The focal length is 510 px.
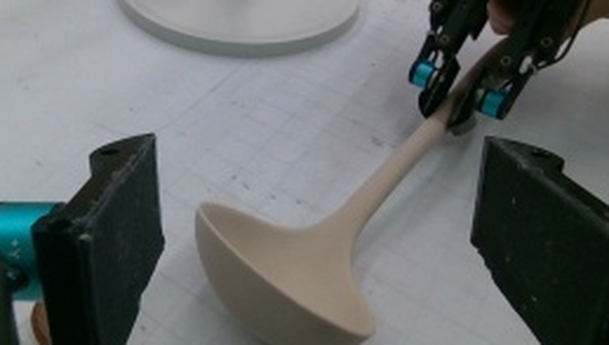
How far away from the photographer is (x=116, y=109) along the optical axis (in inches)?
12.24

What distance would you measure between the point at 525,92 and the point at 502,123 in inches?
1.89

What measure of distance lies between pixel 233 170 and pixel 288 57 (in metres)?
0.120

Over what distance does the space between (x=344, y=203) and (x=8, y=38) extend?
27.0 centimetres

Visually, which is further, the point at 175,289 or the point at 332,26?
the point at 332,26

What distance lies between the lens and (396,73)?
1.240ft

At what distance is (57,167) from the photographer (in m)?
0.273

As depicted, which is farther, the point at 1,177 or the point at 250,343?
the point at 1,177

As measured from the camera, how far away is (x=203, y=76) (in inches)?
13.58

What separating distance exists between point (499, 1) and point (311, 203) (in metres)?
0.169

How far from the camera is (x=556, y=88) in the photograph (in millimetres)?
398

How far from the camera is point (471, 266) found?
0.271 meters

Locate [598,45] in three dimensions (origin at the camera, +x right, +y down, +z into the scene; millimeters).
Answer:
(253, -111, 453)

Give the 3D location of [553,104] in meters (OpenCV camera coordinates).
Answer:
(0.180, -0.050, 0.381)

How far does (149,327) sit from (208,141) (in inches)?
4.67

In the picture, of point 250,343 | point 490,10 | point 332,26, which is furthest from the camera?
point 332,26

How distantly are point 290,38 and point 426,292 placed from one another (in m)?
0.207

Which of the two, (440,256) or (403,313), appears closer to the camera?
(403,313)

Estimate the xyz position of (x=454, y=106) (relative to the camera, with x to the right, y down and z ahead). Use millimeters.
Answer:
(92, -41, 318)

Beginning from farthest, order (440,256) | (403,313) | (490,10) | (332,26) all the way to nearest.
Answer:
1. (332,26)
2. (490,10)
3. (440,256)
4. (403,313)

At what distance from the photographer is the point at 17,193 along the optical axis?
25.7cm

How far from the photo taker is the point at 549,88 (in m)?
0.396

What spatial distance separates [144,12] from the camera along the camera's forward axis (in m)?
0.367
